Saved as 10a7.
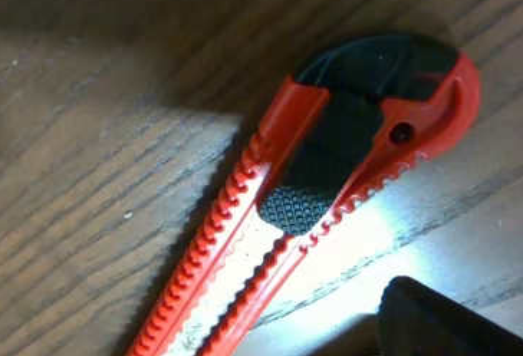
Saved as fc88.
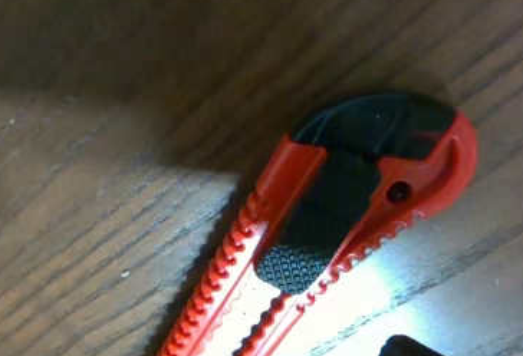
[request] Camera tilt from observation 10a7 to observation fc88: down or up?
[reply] Up.
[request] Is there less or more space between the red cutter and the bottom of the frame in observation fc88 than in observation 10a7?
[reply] Less.
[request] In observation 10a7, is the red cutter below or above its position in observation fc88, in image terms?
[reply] Above.
